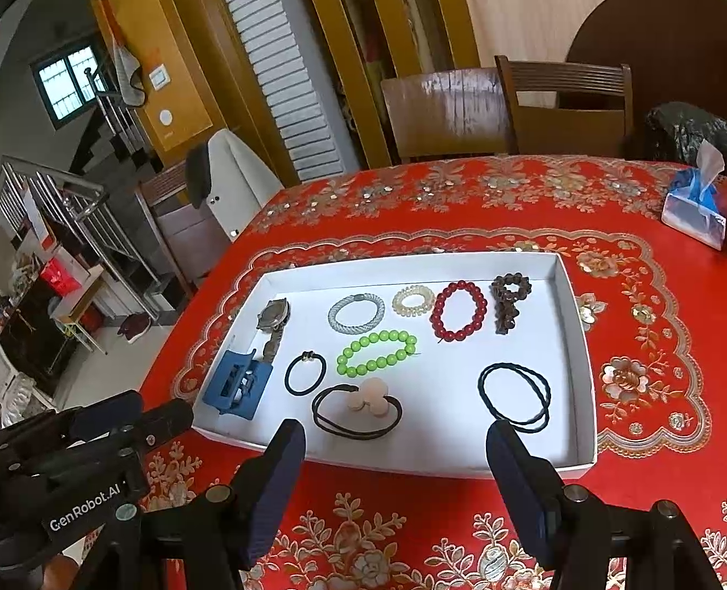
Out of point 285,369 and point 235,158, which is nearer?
point 285,369

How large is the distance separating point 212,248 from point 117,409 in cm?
94.8

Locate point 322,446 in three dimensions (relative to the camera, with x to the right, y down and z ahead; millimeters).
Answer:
(-35, 122, 253)

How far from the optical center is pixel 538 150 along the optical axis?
30.61 inches

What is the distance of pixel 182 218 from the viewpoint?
963 millimetres

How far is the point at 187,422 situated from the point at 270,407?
5.83 inches

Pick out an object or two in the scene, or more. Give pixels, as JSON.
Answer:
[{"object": "tissue pack", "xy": [696, 209]}]

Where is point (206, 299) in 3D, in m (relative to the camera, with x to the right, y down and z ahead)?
(-0.243, 0.001, 0.487)

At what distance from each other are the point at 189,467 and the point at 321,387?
166 millimetres

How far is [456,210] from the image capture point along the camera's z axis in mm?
451

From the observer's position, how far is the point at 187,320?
0.465 m

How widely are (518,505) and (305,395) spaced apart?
242 millimetres

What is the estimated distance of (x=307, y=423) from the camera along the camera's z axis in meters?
0.274

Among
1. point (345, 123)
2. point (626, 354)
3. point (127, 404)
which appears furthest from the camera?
point (345, 123)

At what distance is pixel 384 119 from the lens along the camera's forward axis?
1009 millimetres

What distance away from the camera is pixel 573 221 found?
370 mm

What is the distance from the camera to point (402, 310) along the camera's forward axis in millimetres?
332

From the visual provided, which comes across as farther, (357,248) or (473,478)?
(357,248)
